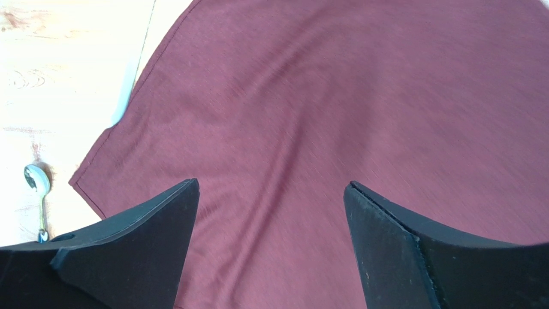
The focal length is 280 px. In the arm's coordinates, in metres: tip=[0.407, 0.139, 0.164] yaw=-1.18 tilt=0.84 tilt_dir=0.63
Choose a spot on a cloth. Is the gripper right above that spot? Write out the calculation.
Cloth: pixel (302, 95)
Going straight down, the gripper lands at: (307, 159)
Gap right in the image: about -0.005 m
Gap up in the image: about 0.066 m
Image right, in the arm's axes = (cos(yaw), sin(yaw)) = (cos(-1.18), sin(-1.18)) = (0.381, -0.925)
Image up, in the arm's axes = (-sin(yaw), cos(yaw)) = (0.925, 0.381)
Move = gap right * image right + gap up * image up = -0.005 * (0.381, -0.925) + 0.066 * (0.925, 0.381) = (0.059, 0.030) m
Goal = tip + move = (0.407, 0.139) + (0.059, 0.030) = (0.466, 0.169) m
Distance to move = sqrt(0.059^2 + 0.030^2) = 0.066 m
Lined up (within 0.02 m)? 0.066 >= 0.02, so no
